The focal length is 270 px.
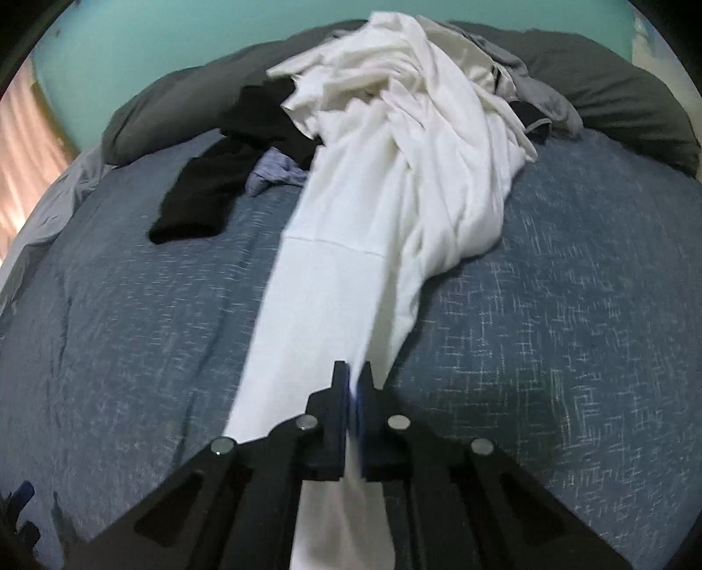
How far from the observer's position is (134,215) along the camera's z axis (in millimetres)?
371

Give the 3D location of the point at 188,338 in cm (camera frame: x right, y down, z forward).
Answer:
(-13.5, 3.1, 19.3)

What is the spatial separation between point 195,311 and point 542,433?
0.274m

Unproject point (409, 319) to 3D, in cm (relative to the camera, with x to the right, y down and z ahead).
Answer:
(3.5, 1.1, 15.8)

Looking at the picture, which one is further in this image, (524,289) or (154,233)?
(154,233)

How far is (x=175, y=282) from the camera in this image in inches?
9.29

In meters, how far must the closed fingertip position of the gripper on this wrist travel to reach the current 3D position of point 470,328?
0.086

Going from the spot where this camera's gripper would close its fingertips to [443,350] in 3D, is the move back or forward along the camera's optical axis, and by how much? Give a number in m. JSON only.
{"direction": "forward", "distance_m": 0.030}

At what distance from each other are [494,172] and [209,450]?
0.264m

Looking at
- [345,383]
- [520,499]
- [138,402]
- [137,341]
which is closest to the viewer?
[520,499]

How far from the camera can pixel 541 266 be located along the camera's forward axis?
7.04 inches

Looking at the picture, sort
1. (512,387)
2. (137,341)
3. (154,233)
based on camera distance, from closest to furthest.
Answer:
(512,387) → (137,341) → (154,233)

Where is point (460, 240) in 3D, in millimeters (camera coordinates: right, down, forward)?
(79, -44, 178)

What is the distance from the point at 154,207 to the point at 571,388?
581 mm

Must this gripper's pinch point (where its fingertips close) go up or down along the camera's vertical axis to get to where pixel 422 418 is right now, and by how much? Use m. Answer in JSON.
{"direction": "down", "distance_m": 0.029}

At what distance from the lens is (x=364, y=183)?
187 mm

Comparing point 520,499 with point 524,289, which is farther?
point 524,289

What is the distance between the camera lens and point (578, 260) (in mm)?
174

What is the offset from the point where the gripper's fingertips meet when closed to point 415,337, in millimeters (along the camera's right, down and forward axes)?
(40, -13, 39)

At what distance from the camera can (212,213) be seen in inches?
10.40

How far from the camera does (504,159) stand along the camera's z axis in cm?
20.7

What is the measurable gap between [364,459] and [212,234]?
282 mm

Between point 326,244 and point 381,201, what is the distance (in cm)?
5.1

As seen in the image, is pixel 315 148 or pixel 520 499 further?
pixel 315 148

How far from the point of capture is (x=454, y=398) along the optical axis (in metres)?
0.140

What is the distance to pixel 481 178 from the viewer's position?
0.182m

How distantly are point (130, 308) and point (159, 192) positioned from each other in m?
0.300
